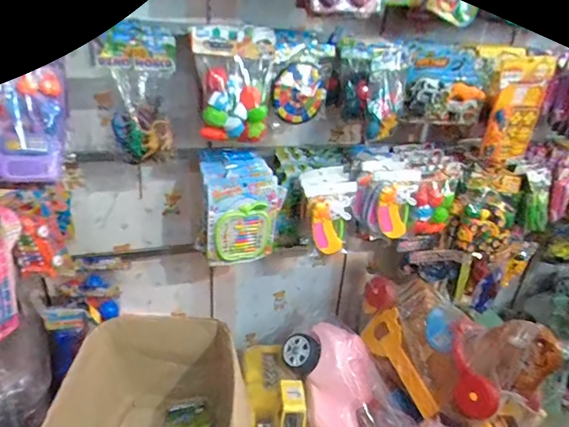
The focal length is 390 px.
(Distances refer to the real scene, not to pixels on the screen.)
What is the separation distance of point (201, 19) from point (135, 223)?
2.408ft

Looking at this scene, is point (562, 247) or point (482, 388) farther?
point (562, 247)

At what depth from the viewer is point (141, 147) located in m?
1.047

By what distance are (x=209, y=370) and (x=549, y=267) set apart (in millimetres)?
1888

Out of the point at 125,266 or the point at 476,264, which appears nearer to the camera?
the point at 125,266

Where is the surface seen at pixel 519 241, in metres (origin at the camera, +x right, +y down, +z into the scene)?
(0.991, 0.117, 1.654)

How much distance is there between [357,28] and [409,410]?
135.6 centimetres

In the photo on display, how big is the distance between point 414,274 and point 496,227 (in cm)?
37.6

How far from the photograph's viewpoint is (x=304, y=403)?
136.7 centimetres

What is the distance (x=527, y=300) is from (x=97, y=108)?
2.287 metres

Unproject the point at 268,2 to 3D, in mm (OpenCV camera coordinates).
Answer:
(-54, -694, 1289)

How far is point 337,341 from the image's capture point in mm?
1522

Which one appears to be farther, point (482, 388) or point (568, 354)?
point (568, 354)

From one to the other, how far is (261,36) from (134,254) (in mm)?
947

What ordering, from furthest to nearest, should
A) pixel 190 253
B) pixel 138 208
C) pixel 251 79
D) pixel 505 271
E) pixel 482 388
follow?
pixel 505 271 > pixel 190 253 > pixel 138 208 > pixel 482 388 > pixel 251 79

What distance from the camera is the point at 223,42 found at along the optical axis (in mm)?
985

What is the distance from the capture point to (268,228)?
4.194ft

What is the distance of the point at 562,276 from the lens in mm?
2065

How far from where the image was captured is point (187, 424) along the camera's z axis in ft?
3.472

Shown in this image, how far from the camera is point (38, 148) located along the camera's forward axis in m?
1.008

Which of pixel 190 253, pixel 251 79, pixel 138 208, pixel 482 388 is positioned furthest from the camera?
pixel 190 253

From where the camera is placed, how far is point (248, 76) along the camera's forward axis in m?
1.003

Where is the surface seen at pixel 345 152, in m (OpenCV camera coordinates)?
(0.224, -0.222, 1.431)
